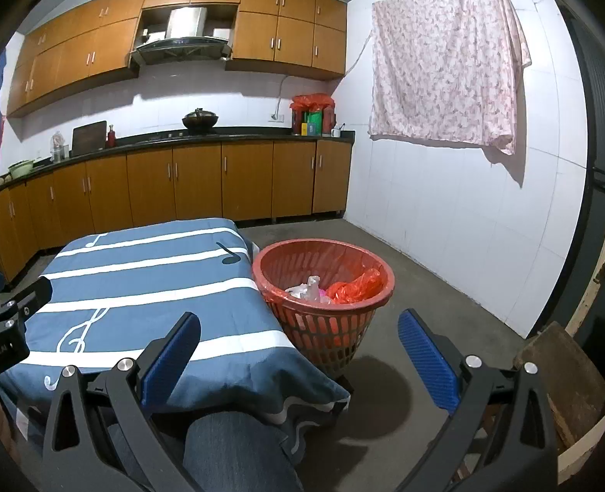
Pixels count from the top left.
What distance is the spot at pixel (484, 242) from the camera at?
1.04 m

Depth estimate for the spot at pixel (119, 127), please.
1.52 m

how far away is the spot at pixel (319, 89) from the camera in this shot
2.18 m

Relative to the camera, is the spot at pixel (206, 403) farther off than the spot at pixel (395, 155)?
No

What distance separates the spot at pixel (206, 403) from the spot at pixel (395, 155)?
1.79 m

